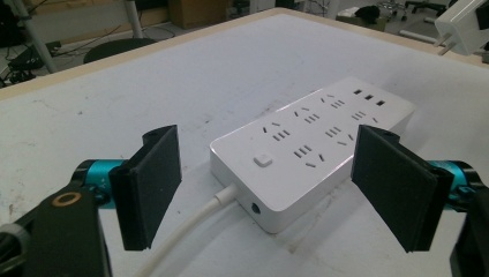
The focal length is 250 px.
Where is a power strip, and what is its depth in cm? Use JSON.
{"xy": [284, 157], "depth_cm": 20.1}
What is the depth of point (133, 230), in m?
0.07
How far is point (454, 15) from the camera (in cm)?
23.7
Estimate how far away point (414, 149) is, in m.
0.26
